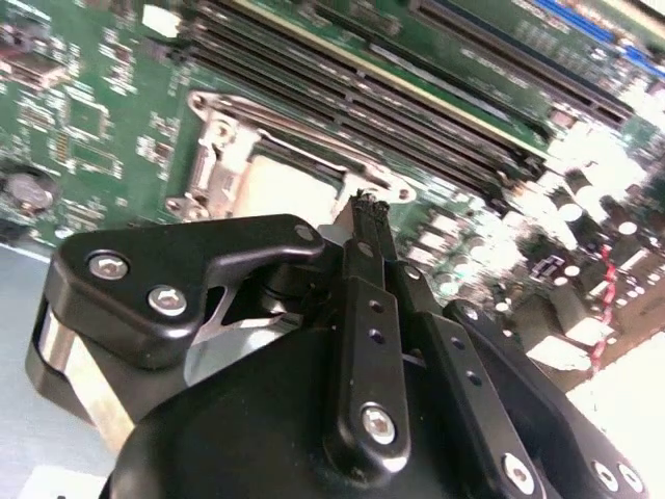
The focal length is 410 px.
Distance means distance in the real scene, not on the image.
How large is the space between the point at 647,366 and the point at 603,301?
0.105ft

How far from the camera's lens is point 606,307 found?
0.169m

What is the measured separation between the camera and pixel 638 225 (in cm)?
17.7

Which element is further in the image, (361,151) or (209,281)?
(361,151)

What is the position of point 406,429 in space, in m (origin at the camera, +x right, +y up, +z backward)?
(0.012, -0.029, -0.065)

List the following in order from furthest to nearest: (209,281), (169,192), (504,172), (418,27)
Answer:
(169,192) > (504,172) > (418,27) > (209,281)

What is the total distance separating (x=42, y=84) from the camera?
0.156 m

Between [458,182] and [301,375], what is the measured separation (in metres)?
0.125

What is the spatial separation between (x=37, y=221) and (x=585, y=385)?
11.40 inches

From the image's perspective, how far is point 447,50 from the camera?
146 mm

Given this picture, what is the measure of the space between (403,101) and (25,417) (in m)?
0.200

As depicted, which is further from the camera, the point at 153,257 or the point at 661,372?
the point at 661,372

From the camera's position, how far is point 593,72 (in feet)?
0.481

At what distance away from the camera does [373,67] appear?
12.2 cm

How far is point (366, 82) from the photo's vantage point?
0.498ft

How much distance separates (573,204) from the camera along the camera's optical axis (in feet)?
0.562

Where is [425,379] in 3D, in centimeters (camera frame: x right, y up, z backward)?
(2.0, -2.8, -8.7)

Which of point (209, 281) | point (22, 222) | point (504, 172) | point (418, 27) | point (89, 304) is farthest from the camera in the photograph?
point (22, 222)

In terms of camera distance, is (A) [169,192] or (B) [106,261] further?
(A) [169,192]

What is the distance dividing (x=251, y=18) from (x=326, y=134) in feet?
0.165

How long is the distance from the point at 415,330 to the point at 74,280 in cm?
7.2

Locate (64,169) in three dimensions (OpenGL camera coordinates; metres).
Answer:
(-0.127, 0.037, -0.194)

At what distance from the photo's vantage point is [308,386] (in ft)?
0.238
